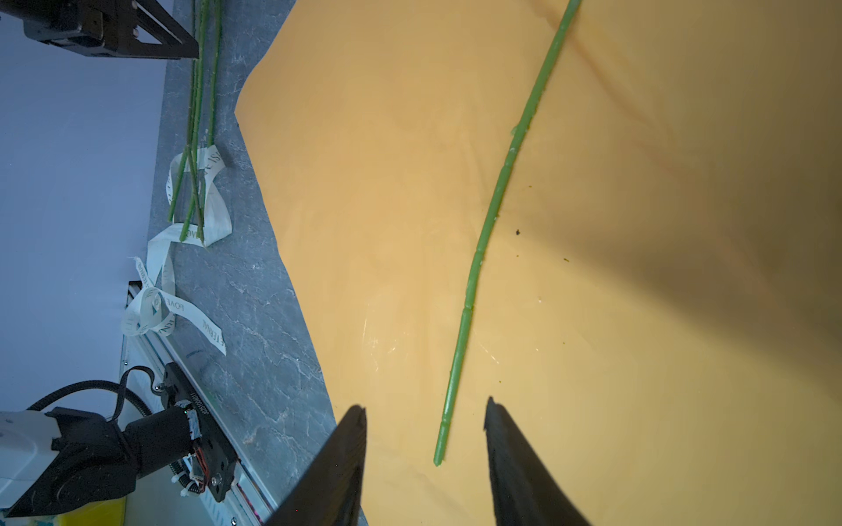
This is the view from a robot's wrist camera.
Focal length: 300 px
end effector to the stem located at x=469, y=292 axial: 9.4 centimeters
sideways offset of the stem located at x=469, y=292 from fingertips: Right by 3.0 centimeters
